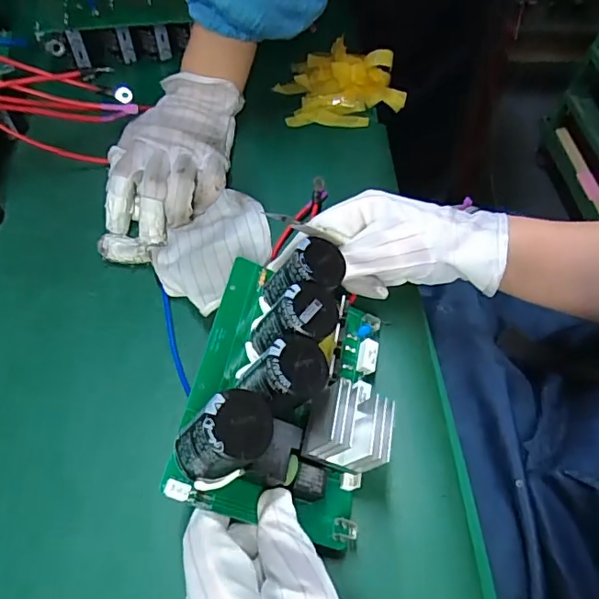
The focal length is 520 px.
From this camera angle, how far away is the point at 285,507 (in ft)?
0.89

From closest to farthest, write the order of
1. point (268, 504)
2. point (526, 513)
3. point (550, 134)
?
point (268, 504) < point (526, 513) < point (550, 134)

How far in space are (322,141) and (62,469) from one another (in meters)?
0.35

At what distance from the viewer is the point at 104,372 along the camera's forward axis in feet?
1.18

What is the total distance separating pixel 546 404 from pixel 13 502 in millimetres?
406

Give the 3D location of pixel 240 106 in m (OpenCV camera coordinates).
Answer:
(-0.052, -0.171, 0.459)

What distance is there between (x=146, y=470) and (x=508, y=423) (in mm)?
279

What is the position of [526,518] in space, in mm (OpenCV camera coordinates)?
(169, 163, 385)

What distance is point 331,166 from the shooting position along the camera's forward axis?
487 mm

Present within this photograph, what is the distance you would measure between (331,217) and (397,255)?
0.173 feet

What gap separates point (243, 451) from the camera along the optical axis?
23.6 centimetres

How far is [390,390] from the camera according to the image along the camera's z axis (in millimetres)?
354

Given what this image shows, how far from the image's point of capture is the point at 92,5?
47.6 centimetres

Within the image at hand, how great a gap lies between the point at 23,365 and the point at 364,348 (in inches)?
9.32

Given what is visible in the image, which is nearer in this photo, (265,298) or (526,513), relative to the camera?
(265,298)

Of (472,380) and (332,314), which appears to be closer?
(332,314)

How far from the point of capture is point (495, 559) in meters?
0.41

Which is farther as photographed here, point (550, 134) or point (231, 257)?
point (550, 134)

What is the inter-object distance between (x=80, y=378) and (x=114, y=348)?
3.0 cm

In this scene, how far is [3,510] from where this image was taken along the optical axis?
30.7 cm

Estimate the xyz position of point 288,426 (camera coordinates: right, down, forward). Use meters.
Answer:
(-0.006, 0.070, 0.285)

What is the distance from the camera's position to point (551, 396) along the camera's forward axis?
0.45 meters

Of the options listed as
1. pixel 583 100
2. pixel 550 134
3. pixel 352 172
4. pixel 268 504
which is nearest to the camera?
pixel 268 504
